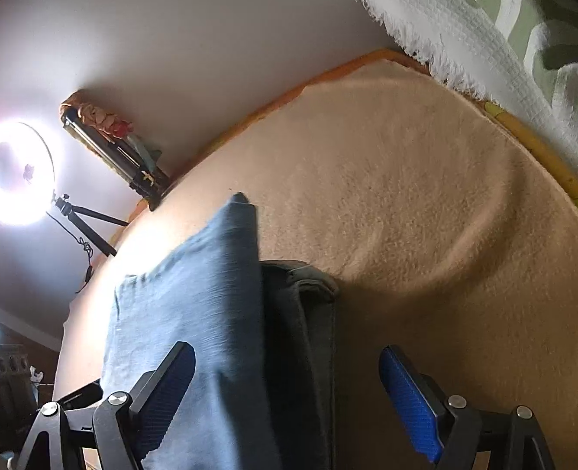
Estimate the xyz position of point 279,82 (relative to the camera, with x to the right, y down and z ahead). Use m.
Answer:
(-0.016, -0.293, 0.447)

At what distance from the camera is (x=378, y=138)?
231 millimetres

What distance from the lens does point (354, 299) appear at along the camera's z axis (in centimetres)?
15.5

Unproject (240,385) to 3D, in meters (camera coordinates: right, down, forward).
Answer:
(-0.021, 0.065, 0.099)

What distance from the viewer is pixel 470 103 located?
0.197 m

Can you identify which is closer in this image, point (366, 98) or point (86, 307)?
point (366, 98)

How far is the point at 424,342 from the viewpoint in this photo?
0.389 ft

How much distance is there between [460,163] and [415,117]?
0.264 ft

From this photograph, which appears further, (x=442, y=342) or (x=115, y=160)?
(x=115, y=160)

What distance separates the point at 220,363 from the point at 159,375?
35 millimetres

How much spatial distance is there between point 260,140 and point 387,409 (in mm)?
342

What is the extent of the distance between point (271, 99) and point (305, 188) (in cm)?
31.4

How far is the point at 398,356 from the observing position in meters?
0.089

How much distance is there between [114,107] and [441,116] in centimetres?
56.9

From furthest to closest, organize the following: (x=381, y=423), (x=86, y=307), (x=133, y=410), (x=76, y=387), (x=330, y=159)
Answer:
(x=86, y=307), (x=76, y=387), (x=330, y=159), (x=381, y=423), (x=133, y=410)

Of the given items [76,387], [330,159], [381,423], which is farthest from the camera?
[76,387]

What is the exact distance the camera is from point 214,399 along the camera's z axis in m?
0.098

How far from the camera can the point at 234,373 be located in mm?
102

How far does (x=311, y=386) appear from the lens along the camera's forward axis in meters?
0.106

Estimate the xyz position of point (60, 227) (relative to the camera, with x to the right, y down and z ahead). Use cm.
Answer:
(-66.7, -5.1, 56.2)

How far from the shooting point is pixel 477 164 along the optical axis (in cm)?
16.1

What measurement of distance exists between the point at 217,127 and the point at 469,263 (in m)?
0.492
